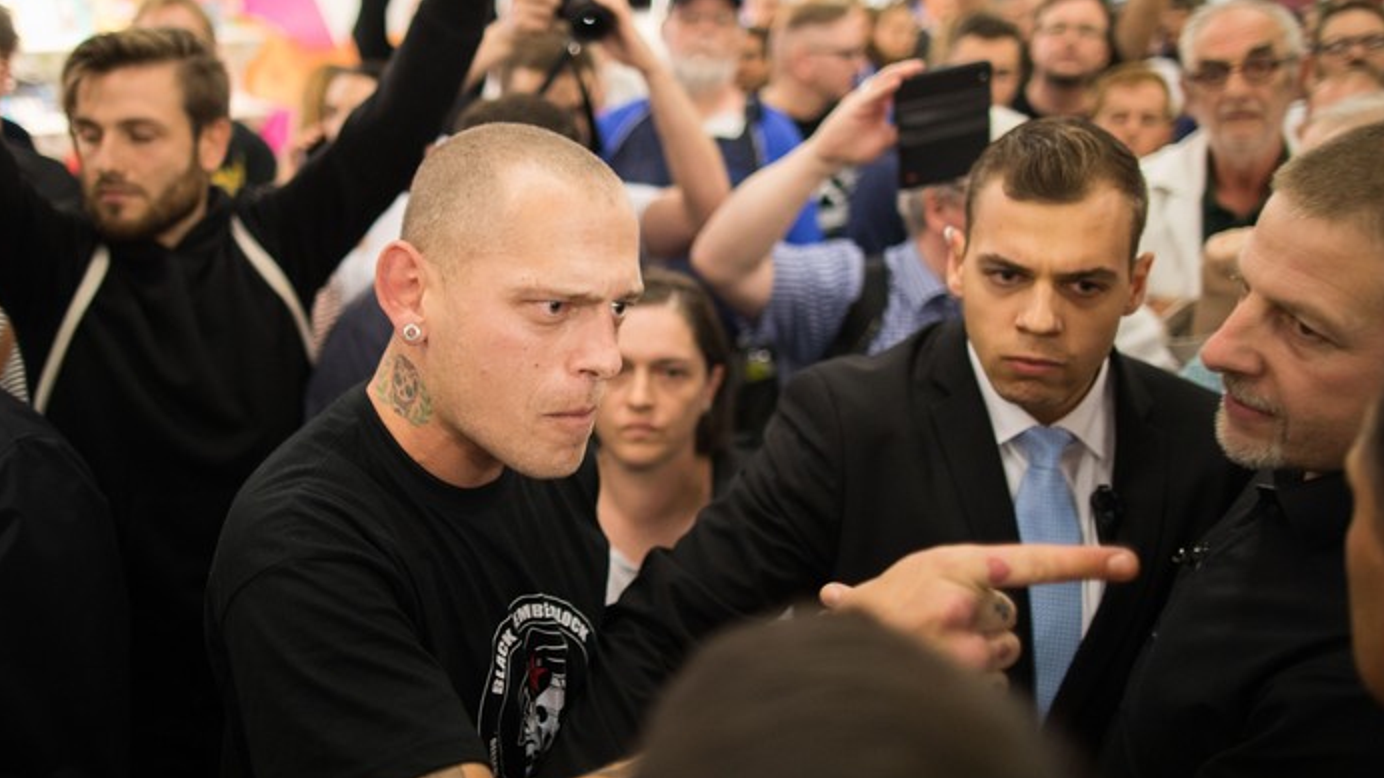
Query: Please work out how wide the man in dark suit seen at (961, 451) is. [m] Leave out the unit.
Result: 0.51
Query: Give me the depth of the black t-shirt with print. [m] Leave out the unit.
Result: 1.11
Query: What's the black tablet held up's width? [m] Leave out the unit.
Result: 0.11
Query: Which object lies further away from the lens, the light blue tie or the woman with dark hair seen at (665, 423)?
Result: woman with dark hair
